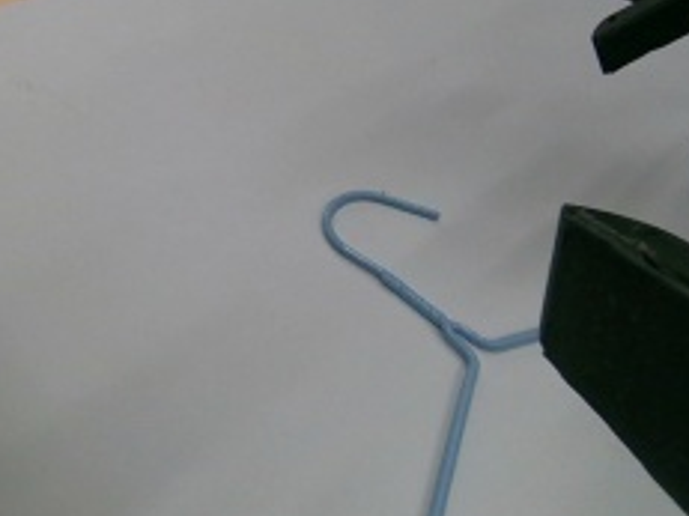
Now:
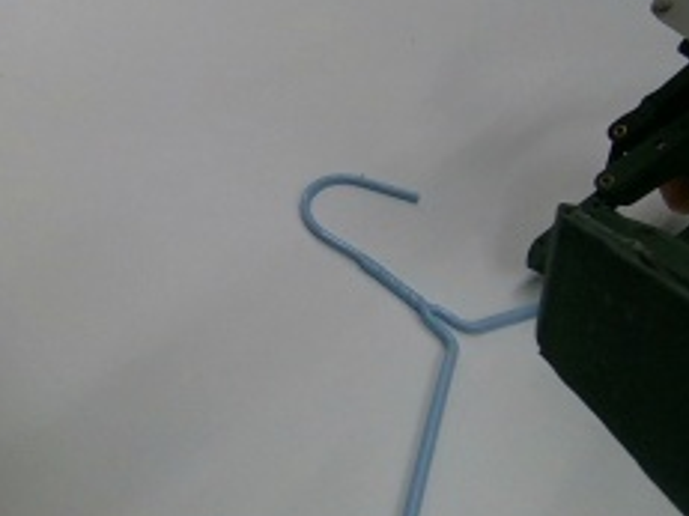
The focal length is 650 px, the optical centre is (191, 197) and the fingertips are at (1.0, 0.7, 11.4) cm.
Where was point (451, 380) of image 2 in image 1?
[473, 396]
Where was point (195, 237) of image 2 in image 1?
[216, 249]
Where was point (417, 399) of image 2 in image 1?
[438, 414]
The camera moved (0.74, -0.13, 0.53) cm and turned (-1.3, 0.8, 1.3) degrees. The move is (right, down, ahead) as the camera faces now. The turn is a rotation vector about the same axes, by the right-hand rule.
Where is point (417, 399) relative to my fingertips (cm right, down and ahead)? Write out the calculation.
Match in image 1: (438, 414)
Lens distortion: small, but the shift is too small to rely on once the turn is undone
Estimated depth ~ 24.7 cm
Right of the camera = (x - centre x) * depth / focal length = (417 - 191) * 24.7 / 650 = 8.6 cm
Down from the camera = (y - centre y) * depth / focal length = (399 - 197) * 24.7 / 650 = 7.7 cm
Offset = (right, down, depth) - fingertips = (8.6, 7.7, 24.7) - (1.0, 0.7, 11.4) = (7.6, 7.0, 13.3) cm
Between the fingers? no
